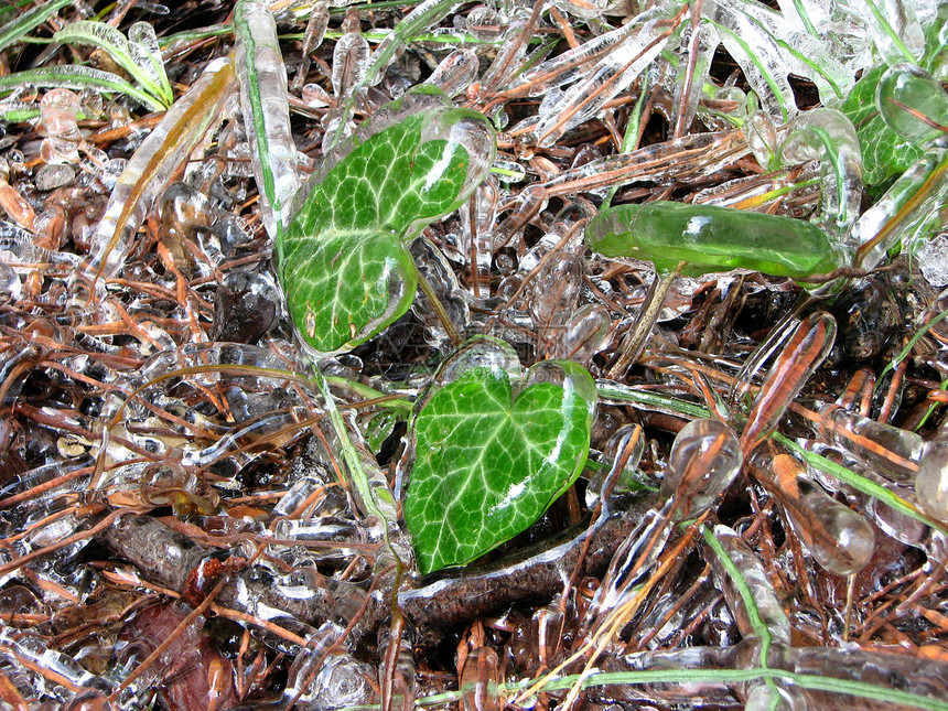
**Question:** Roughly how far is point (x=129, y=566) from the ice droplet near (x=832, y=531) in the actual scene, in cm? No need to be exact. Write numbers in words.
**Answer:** Fifteen centimetres.

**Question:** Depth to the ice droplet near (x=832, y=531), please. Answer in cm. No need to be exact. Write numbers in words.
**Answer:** Sixteen centimetres.

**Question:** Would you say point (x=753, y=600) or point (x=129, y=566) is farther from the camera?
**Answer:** Point (x=129, y=566).

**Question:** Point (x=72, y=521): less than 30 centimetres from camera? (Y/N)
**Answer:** Y.

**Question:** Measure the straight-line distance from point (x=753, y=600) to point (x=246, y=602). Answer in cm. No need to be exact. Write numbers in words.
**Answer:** Ten centimetres.

